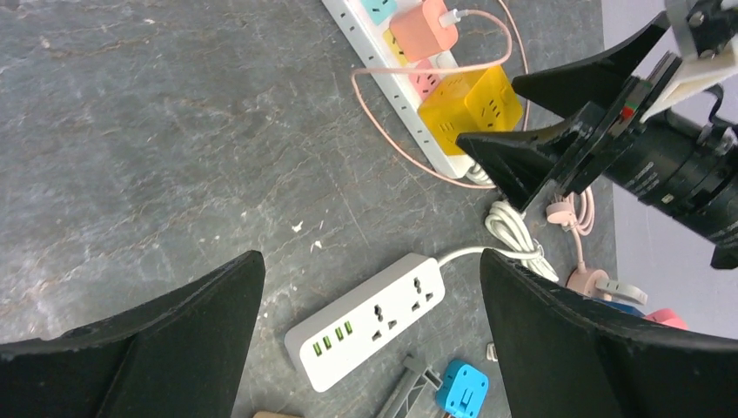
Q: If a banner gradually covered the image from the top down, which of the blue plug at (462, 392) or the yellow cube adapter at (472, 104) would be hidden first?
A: The yellow cube adapter.
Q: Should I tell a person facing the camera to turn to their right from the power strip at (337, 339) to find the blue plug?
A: No.
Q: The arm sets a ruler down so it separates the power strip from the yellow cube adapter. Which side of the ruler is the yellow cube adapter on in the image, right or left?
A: Right.
